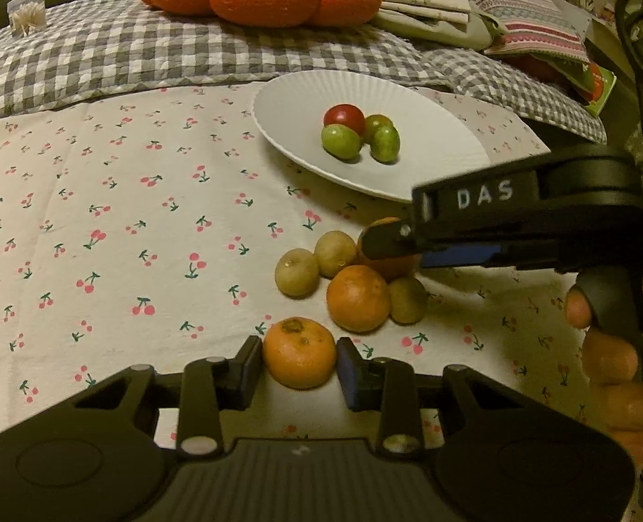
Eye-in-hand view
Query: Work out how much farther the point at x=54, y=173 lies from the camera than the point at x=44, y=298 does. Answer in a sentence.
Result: The offset in depth of the point at x=54, y=173 relative to the point at x=44, y=298 is 6.1 centimeters.
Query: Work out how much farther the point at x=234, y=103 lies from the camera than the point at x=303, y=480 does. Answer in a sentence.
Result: The offset in depth of the point at x=234, y=103 relative to the point at x=303, y=480 is 27.1 centimeters.
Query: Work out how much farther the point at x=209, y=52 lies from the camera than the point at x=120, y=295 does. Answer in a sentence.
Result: The offset in depth of the point at x=209, y=52 relative to the point at x=120, y=295 is 14.8 centimeters.
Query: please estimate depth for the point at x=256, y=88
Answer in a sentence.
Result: Along the camera's viewing axis, the point at x=256, y=88 is 34.2 centimeters out.
